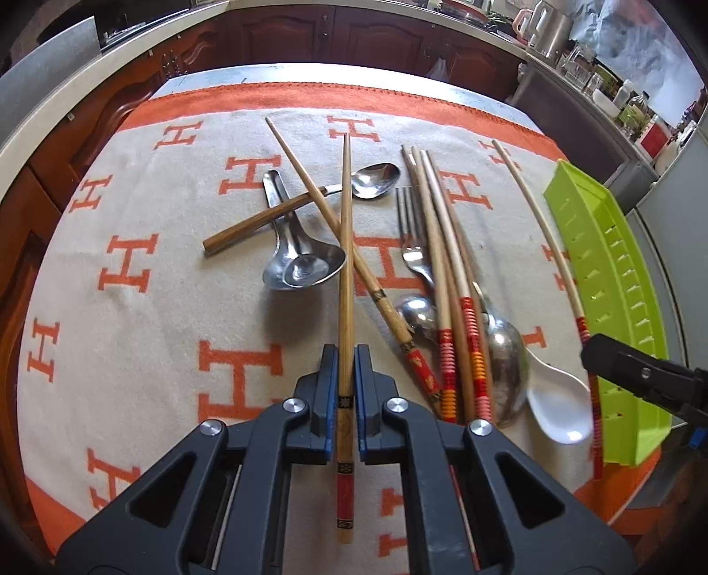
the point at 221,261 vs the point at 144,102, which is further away point at 144,102
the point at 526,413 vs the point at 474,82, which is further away point at 474,82
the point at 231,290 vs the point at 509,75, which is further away point at 509,75
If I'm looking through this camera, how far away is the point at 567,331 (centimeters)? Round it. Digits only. 16
